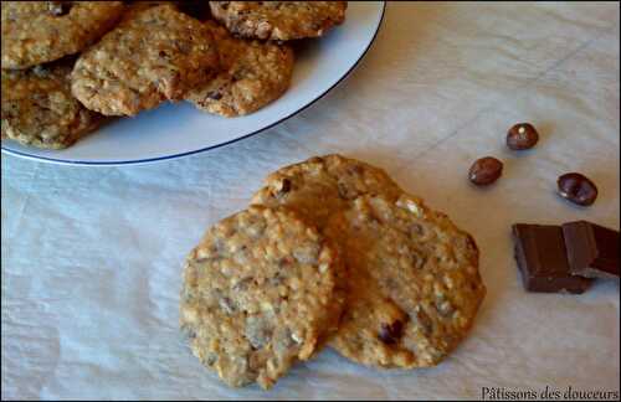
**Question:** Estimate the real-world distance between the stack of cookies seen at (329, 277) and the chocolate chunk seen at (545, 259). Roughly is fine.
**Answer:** 87 millimetres

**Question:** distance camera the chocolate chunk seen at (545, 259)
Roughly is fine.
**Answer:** 370 millimetres

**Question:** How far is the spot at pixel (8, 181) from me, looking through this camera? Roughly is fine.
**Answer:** 404 millimetres

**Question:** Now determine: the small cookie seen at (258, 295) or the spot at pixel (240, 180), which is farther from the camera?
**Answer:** the spot at pixel (240, 180)

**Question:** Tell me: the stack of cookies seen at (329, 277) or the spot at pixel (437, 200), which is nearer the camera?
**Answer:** the stack of cookies seen at (329, 277)

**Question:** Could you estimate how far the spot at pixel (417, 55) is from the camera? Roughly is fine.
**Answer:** 454 millimetres

